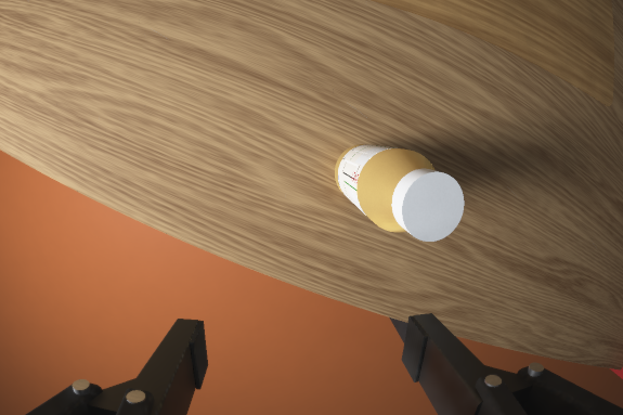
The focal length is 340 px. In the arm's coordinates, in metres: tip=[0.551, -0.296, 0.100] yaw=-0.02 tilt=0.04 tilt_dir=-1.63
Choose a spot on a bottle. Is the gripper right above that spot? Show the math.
Bottle: pixel (400, 192)
Going straight down, the gripper lands at: (292, 225)
Offset right in the picture ≈ 0.041 m
Offset up in the picture ≈ 0.048 m
Picture right, in the arm's axes = (cos(yaw), sin(yaw)) = (cos(-0.02), sin(-0.02)) = (1.000, -0.020)
Picture up, in the arm's axes = (-sin(yaw), cos(yaw)) = (0.020, 1.000)
Move = offset right · picture right + offset up · picture up = 0.041 · (1.000, -0.020) + 0.048 · (0.020, 1.000) = (0.042, 0.047) m
Target = tip + move = (0.551, -0.296) + (0.042, 0.047) = (0.593, -0.249) m
Length of the move = √(0.042² + 0.047²) = 0.063 m
Lined up (within 0.02 m)? 0.063 ≥ 0.02, so no
